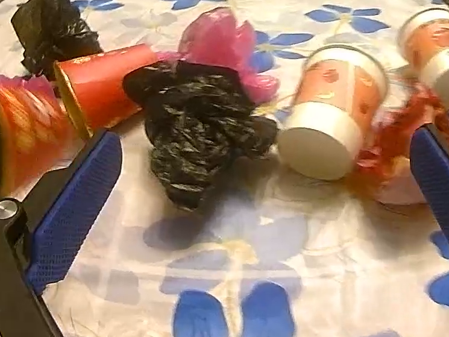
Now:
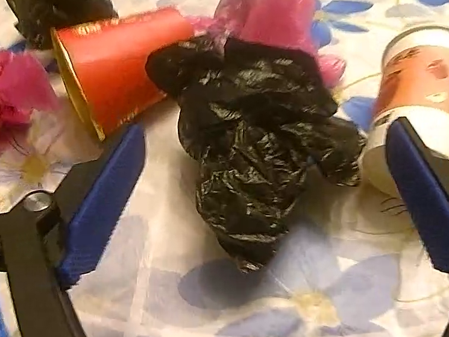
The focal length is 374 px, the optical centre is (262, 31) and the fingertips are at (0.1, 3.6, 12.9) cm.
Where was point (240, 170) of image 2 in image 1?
[179, 142]
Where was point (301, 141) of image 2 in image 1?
[224, 128]
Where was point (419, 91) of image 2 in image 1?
[313, 92]
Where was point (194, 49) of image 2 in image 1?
[156, 71]
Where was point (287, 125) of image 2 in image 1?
[216, 117]
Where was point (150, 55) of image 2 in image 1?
[125, 77]
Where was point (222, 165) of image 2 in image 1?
[168, 142]
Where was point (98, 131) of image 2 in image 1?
[89, 132]
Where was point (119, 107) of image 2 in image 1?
[105, 115]
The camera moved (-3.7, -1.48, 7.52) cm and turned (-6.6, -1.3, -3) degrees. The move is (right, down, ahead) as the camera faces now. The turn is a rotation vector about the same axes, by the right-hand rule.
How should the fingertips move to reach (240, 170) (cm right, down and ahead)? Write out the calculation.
Same point in image 1: (179, 142)
Lens distortion: small
With the camera's turn undone = (179, 142) rotated by (6.6, 1.3, 3) degrees = (186, 92)
Shift in y = 92 - 170 = -78 px
Pixels from centre = 92 - 31 = 61 px
Depth = (focal length · move down - pixels from centre · move ahead) / shift = (374 · (-1.48) - 61 · 7.52) / (-78) = (-553.52 - 458.72) / (-78) = -1012.24 / (-78) = 13.0 cm
Right of the camera ≈ -0.8 cm
Down from the camera ≈ 5.0 cm
Offset = (right, down, depth) - fingertips = (-0.8, 5.0, 13.0) - (0.1, 3.6, 12.9) = (-0.9, 1.4, 0.1) cm
Would closing now pinch that exact spot? maybe
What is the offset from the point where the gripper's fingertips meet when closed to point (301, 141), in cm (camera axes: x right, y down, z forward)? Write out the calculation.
Same point in image 1: (224, 128)
Lens distortion: small
With the camera's turn undone = (224, 128) rotated by (6.6, 1.3, 3) degrees = (230, 81)
Shift in x = 230 - 301 = -71 px
Pixels from centre = 230 - 262 = -32 px
Depth = (focal length · move right - pixels from centre · move ahead) / shift = (374 · (-3.7) - (-32) · 7.52) / (-71) = (-1383.8 - (-240.64)) / (-71) = -1143.16 / (-71) = 16.1 cm
Right of the camera ≈ 1.7 cm
Down from the camera ≈ 4.9 cm
Offset = (right, down, depth) - fingertips = (1.7, 4.9, 16.1) - (0.1, 3.6, 12.9) = (1.6, 1.3, 3.2) cm
Would closing now pinch that exact spot? no
